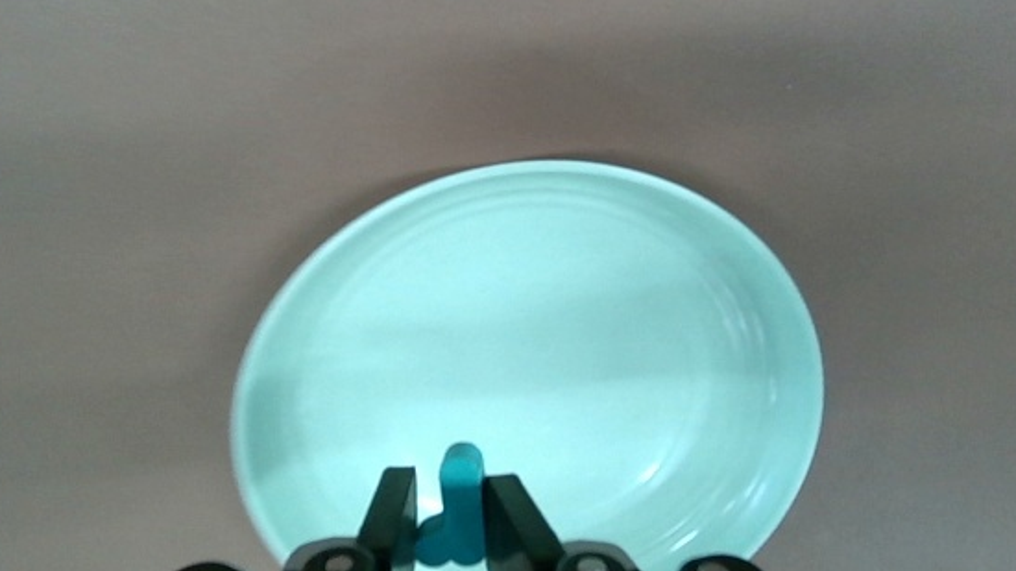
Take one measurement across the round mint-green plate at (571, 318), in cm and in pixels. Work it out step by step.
Real size ≈ 18.9 cm
Opposite edges: (247, 349), (821, 383)
Apparent size = √((821 - 247)² + (383 - 349)²) = 575 px
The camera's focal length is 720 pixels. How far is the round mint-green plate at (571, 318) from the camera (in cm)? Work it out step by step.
Depth = focal length · real size / apparent size = 720 · 18.9 / 575 = 23.7 cm
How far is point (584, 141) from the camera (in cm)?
23.0
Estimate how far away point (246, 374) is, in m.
0.221
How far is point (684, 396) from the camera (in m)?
0.264
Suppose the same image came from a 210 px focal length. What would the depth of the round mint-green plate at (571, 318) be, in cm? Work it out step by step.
Depth = focal length · real size / apparent size = 210 · 18.9 / 575 = 6.9 cm
